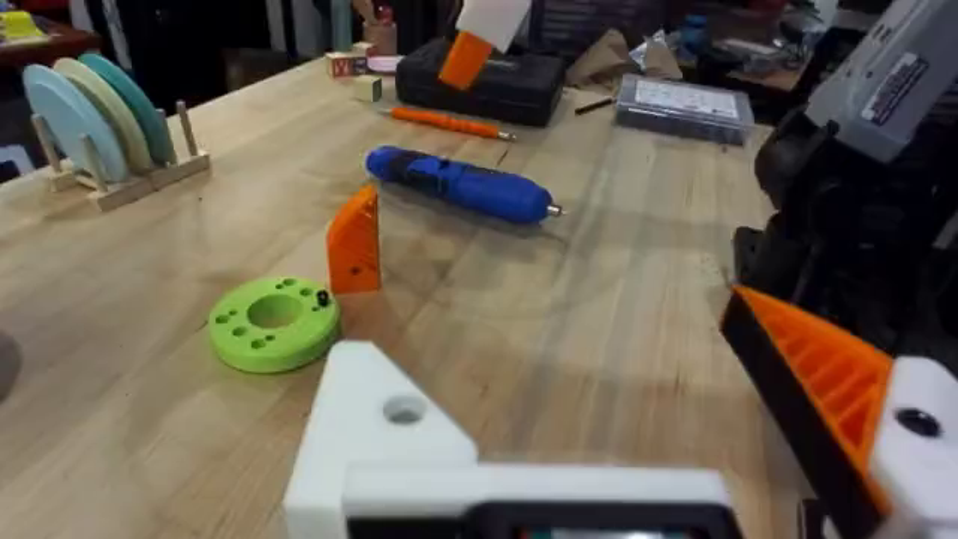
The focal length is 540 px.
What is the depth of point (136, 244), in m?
0.479
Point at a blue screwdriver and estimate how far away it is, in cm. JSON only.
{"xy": [503, 195], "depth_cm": 53.7}
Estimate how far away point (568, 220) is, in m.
0.572
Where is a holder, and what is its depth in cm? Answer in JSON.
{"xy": [111, 195], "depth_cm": 51.9}
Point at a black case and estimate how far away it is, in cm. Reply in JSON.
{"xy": [514, 95], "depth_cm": 76.5}
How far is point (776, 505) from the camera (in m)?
0.320
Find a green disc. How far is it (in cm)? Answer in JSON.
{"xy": [274, 319], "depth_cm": 40.5}
